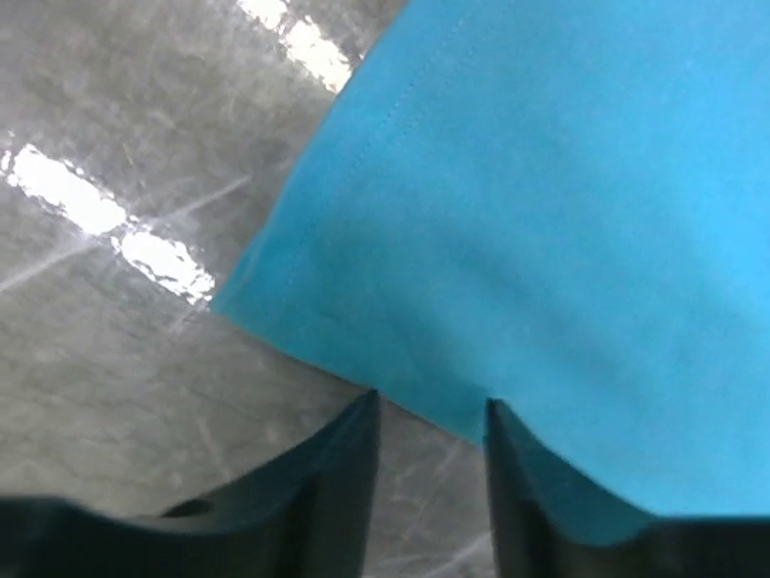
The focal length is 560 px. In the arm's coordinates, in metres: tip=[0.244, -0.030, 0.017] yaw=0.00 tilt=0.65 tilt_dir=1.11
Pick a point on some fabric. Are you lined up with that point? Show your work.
Fabric: at (615, 217)
Spot straight below the gripper: (423, 396)
Error right in the image: about 0.055 m
Error up in the image: about 0.049 m
Image right, in the arm's axes = (cos(yaw), sin(yaw)) = (cos(0.00), sin(0.00)) = (1.000, 0.000)
Image up, in the arm's axes = (-sin(yaw), cos(yaw)) = (0.000, 1.000)
Move = error right * image right + error up * image up = 0.055 * (1.000, 0.000) + 0.049 * (0.000, 1.000) = (0.055, 0.049) m
New position = tip + move = (0.244, -0.030) + (0.055, 0.049) = (0.299, 0.019) m
Length of the move = sqrt(0.055^2 + 0.049^2) = 0.074 m
Lined up (within 0.02 m)? 0.074 >= 0.02, so no
